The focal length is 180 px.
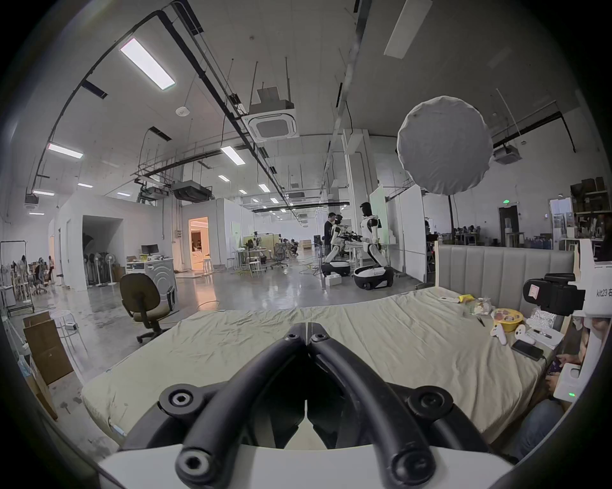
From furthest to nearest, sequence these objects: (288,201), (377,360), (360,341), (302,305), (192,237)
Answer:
1. (288,201)
2. (192,237)
3. (302,305)
4. (360,341)
5. (377,360)

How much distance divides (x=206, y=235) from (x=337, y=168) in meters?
6.51

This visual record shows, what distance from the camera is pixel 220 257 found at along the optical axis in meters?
7.01

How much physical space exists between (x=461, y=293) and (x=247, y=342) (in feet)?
4.64

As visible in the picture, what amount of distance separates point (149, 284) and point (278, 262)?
5.59 meters

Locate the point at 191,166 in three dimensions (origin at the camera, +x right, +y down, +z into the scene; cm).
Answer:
(-504.8, -346.8, 645.2)

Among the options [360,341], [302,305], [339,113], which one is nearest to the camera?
[360,341]

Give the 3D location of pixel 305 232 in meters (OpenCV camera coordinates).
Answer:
(-0.031, -0.558, 8.171)

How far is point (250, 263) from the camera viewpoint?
597.0 cm

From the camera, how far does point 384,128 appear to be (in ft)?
19.13

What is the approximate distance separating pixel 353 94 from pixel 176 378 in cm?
659.0

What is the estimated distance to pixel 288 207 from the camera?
26.229 feet

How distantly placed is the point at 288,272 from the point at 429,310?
16.496 feet

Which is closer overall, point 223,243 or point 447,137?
point 447,137

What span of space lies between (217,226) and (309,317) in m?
7.17

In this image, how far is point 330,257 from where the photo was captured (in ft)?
14.72

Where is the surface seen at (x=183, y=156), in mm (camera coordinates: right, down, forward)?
(-5189, -3760, 5941)

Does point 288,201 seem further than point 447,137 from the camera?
Yes

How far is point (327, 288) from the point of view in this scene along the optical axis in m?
3.53

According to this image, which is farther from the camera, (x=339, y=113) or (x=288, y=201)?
(x=288, y=201)

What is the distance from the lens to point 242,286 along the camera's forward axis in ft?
14.14

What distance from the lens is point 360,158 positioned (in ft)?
20.62

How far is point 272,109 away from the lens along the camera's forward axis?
8.848 feet
